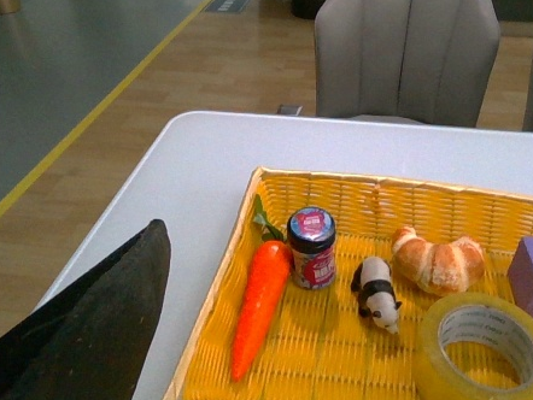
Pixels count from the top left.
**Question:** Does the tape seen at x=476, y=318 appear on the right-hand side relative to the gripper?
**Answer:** yes

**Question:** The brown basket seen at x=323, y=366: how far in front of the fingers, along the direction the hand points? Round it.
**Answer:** Approximately 19 centimeters.

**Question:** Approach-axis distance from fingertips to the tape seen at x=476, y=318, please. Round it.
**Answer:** 22 centimeters in the pointing direction.

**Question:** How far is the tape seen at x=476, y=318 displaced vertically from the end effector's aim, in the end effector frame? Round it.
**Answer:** A correction of 29 centimeters down.

